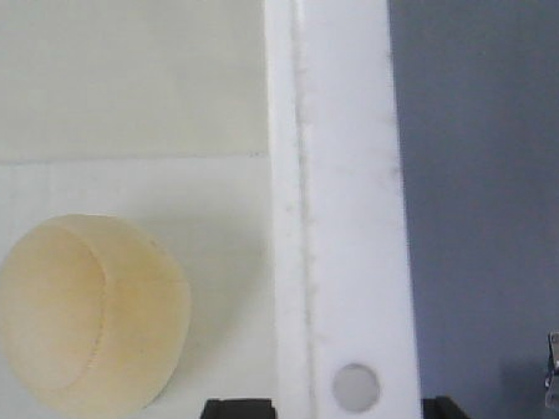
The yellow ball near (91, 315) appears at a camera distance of 254mm.
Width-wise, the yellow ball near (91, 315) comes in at 88mm.
